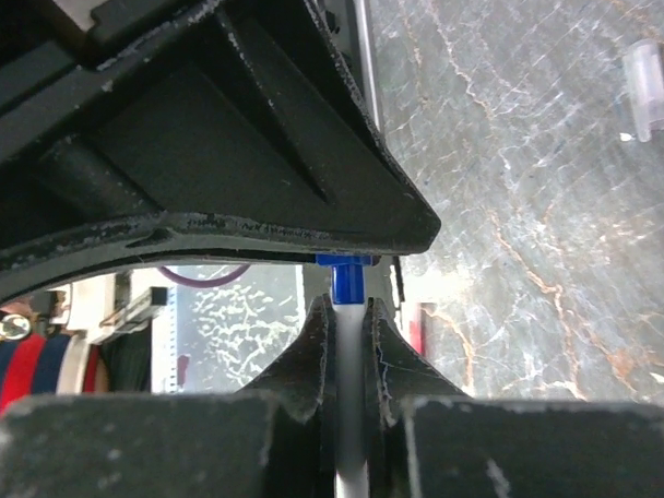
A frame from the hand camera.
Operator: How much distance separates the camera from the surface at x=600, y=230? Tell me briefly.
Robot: Close to 22.0 centimetres.
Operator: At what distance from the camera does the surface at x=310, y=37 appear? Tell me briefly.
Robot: Somewhere near 10.8 centimetres.
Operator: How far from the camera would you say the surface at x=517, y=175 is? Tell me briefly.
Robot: 26.0 centimetres, roughly.
